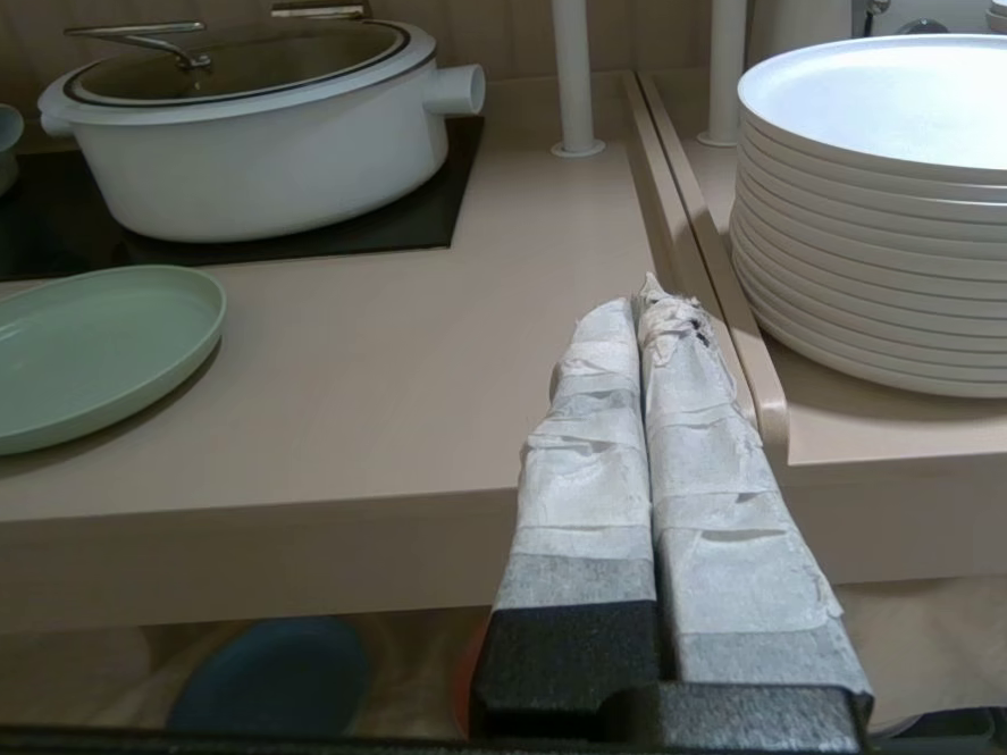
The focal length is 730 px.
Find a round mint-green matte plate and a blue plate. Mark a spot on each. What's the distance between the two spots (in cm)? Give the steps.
Round mint-green matte plate: at (66, 357), depth ≈ 45.8 cm
Blue plate: at (278, 686), depth ≈ 72.3 cm
Gap in the image plane ≈ 33.0 cm
Depth gap = 72.3 - 45.8 = 26.5 cm
Total distance = √(gap in the image plane² + depth gap²) = √(33.0² + 26.5²) = 42.3 cm
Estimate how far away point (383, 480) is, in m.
0.344
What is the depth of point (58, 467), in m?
0.370
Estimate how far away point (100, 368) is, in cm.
44.5
